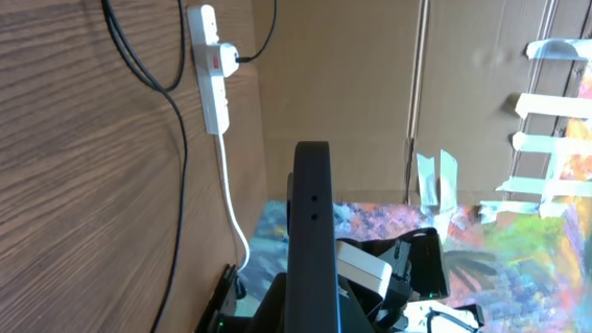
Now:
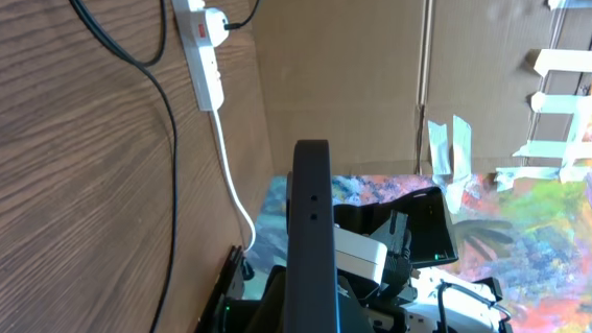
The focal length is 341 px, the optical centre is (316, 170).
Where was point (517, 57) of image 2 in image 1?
[499, 100]
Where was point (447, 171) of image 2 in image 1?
[434, 202]
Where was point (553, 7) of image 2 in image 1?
[531, 57]
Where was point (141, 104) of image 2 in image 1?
[159, 126]
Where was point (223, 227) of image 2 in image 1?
[220, 245]
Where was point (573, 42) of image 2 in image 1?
[549, 88]
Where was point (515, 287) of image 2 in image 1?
[499, 320]
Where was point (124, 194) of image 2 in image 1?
[139, 206]
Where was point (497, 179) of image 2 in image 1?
[481, 211]
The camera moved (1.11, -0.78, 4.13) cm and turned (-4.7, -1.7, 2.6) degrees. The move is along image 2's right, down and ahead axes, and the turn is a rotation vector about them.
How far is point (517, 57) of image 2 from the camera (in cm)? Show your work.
Same point in image 1: (499, 100)
Lens distortion: small
With the camera's turn undone = (499, 100) rotated by (4.7, 1.7, -2.6) degrees = (512, 60)
Disparity in x = 512 − 517 = -5 px, too small to triangulate
Depth by eye ≈ 84.4 cm
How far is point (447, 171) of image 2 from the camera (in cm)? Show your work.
Same point in image 1: (434, 202)
Lens distortion: small
With the camera's turn undone = (434, 202) rotated by (4.7, 1.7, -2.6) degrees = (446, 168)
Disparity in y = 168 − 171 = -3 px, too small to triangulate
Depth by eye ≈ 101.4 cm
